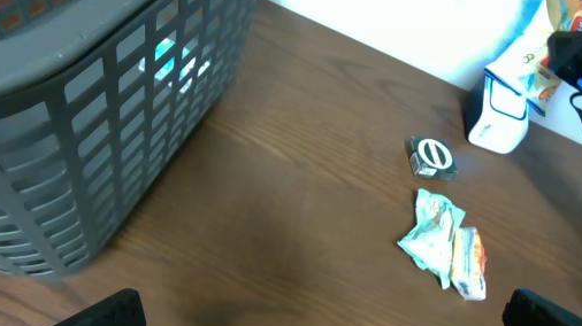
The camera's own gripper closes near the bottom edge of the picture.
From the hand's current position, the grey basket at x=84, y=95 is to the left.
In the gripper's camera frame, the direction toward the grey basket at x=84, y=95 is up.
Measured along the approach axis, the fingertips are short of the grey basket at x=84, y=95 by 10.8cm.
